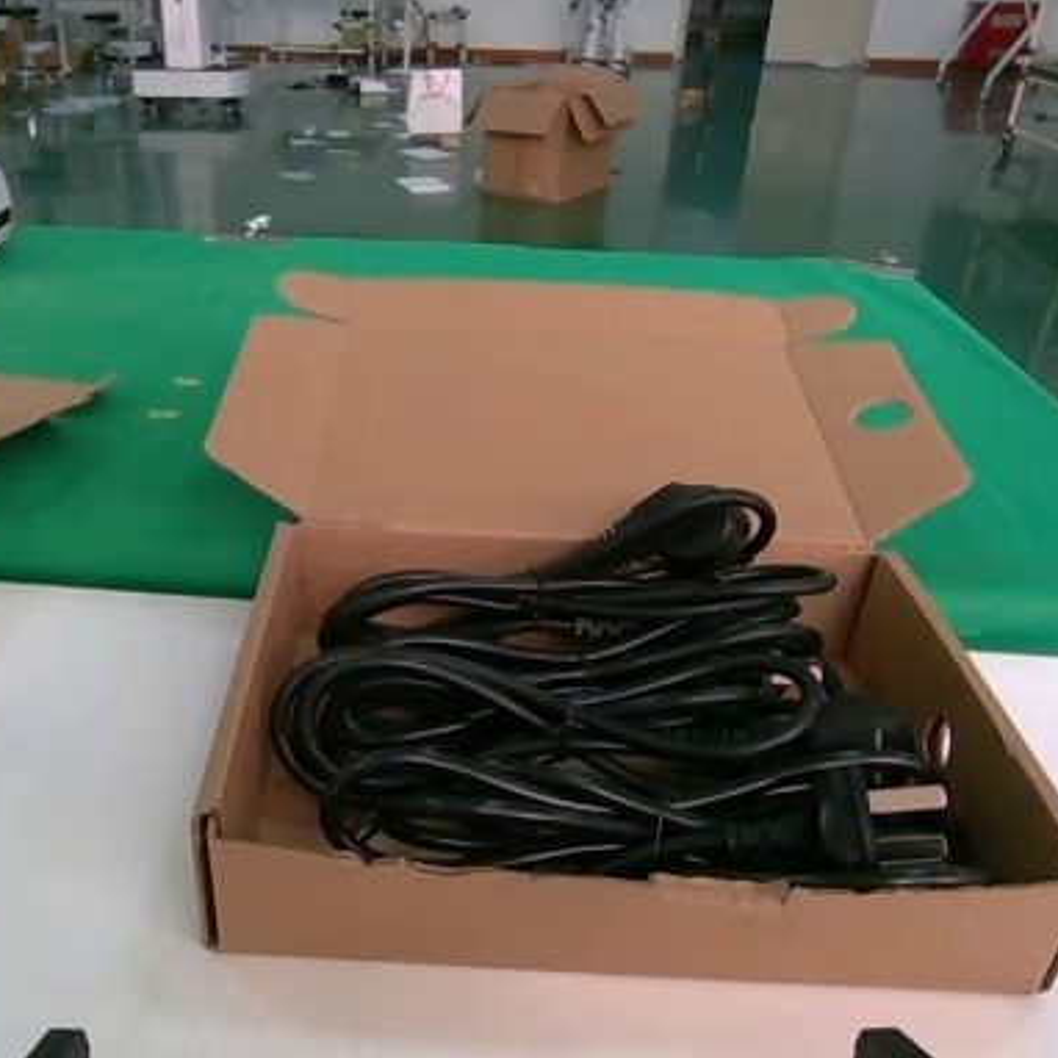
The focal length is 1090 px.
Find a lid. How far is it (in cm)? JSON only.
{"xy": [463, 408], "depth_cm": 50.7}
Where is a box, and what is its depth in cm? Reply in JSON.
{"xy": [580, 397], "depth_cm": 51.4}
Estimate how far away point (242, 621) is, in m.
0.470
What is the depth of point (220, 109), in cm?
557.0
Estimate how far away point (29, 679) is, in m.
0.431
